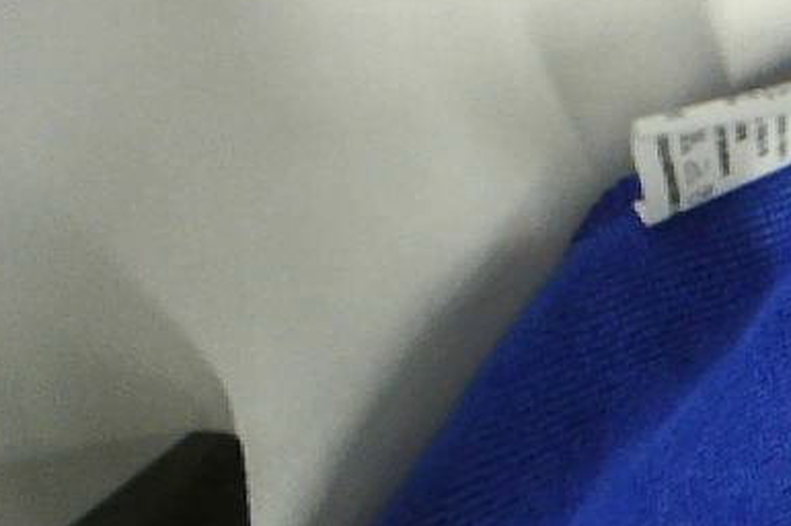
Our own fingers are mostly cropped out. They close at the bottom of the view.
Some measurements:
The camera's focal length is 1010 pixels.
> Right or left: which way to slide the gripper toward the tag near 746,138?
Right
